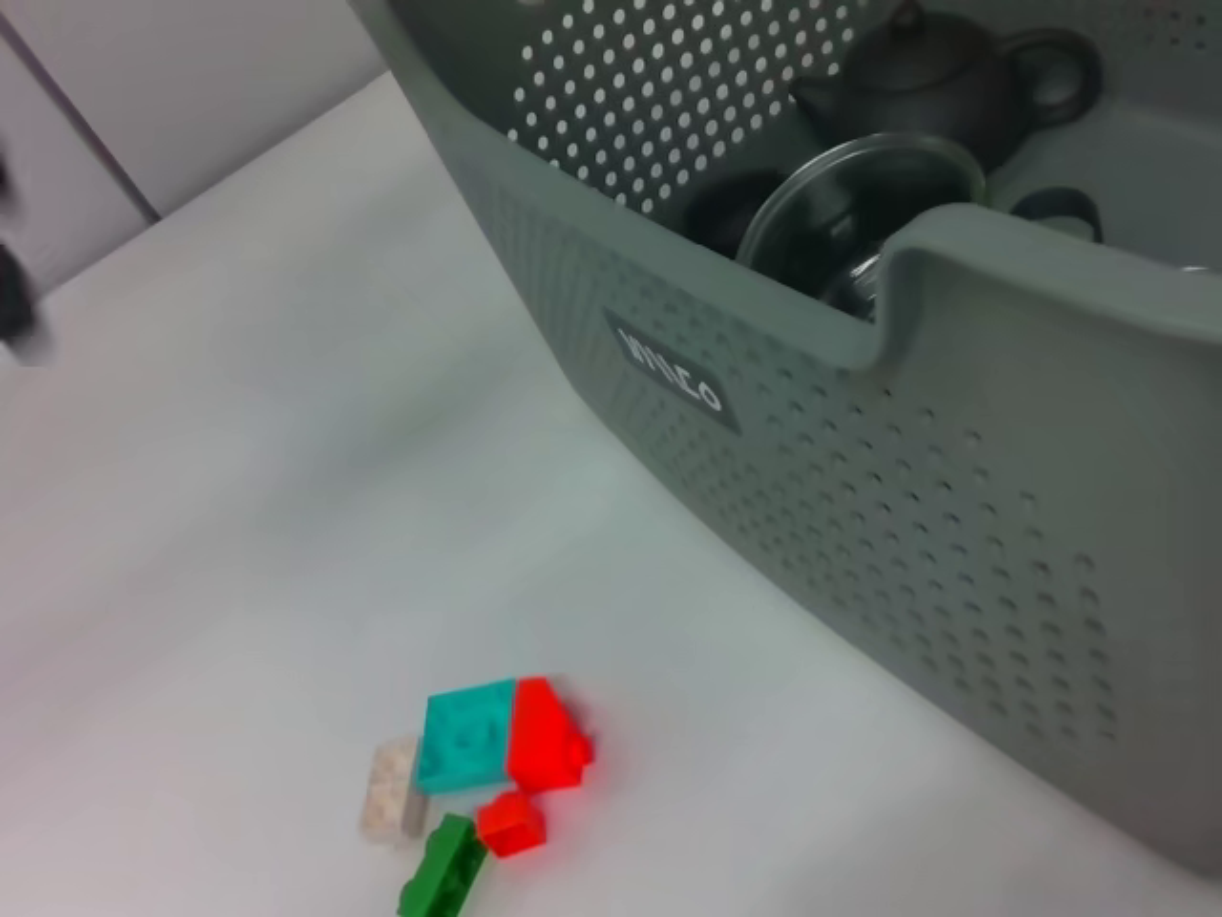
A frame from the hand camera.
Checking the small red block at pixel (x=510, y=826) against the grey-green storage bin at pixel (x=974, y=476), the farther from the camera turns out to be the small red block.
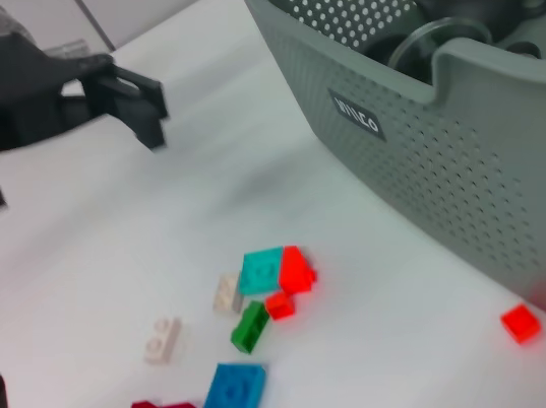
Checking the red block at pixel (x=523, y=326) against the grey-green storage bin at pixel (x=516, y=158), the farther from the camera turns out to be the red block.
